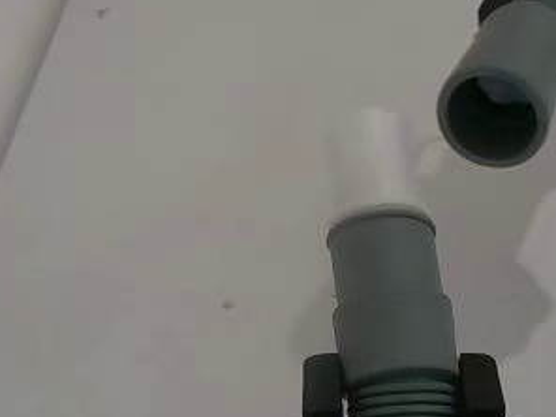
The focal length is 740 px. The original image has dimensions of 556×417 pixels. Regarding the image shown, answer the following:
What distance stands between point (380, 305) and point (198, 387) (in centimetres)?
18.9

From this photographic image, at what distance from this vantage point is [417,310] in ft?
0.517

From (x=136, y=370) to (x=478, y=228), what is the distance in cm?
17.2

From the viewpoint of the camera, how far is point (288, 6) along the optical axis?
50.7cm

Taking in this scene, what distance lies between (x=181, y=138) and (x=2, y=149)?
123 mm

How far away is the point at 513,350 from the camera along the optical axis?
11.80 inches

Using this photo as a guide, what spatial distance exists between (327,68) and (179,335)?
0.635 ft

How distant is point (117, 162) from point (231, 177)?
71 millimetres

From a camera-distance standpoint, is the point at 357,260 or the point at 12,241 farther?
the point at 12,241

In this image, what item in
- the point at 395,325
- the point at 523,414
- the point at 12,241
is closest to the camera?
the point at 395,325

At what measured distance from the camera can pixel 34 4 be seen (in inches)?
22.88

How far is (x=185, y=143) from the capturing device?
43.9cm

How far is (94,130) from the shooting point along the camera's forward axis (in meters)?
0.463

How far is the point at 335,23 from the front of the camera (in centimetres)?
48.4

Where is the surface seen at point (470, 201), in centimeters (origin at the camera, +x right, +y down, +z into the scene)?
(9.4, -0.3, 35.7)

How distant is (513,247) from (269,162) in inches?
5.77

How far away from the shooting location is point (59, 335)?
363mm

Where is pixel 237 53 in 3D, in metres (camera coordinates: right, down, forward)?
(-0.024, -0.096, 0.485)

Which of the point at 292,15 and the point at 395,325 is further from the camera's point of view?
the point at 292,15

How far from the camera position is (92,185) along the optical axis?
0.432m

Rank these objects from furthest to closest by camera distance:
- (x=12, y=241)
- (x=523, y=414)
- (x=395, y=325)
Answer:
1. (x=12, y=241)
2. (x=523, y=414)
3. (x=395, y=325)

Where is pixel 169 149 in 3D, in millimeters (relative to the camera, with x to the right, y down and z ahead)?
(-60, -32, 438)

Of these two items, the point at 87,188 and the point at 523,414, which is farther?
the point at 87,188
